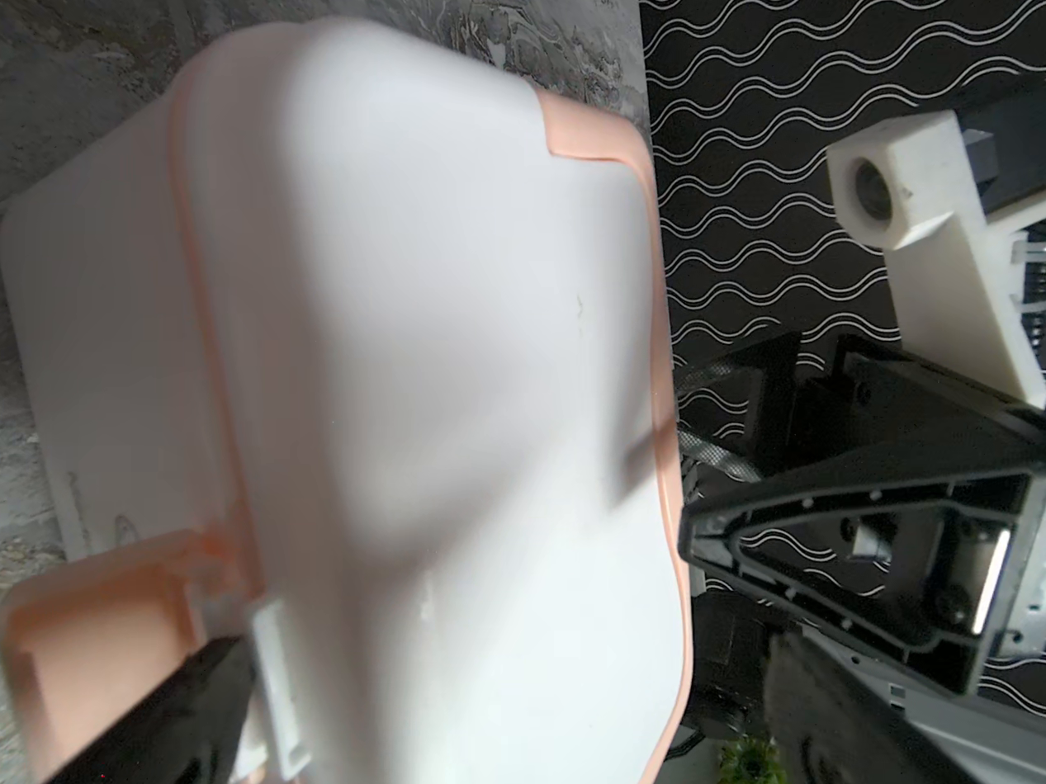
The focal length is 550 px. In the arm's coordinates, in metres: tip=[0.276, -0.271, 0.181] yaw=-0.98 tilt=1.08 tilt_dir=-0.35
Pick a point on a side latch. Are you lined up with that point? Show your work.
Side latch: at (276, 678)
Spot straight below the gripper: (438, 649)
Gap right in the image ≈ -0.021 m
Gap up in the image ≈ -0.001 m
Image right, in the arm's axes = (cos(yaw), sin(yaw)) = (cos(-0.98), sin(-0.98)) = (0.557, -0.830)
Image up, in the arm's axes = (-sin(yaw), cos(yaw)) = (0.830, 0.557)
Move = gap right × image right + gap up × image up = -0.021 × (0.557, -0.830) + (-0.001) × (0.830, 0.557) = (-0.013, 0.017) m
Target = tip + move = (0.276, -0.271) + (-0.013, 0.017) = (0.263, -0.254) m
Distance to move = √((-0.013)² + 0.017²) = 0.021 m
Lined up (within 0.02 m)? 0.021 ≥ 0.02, so no
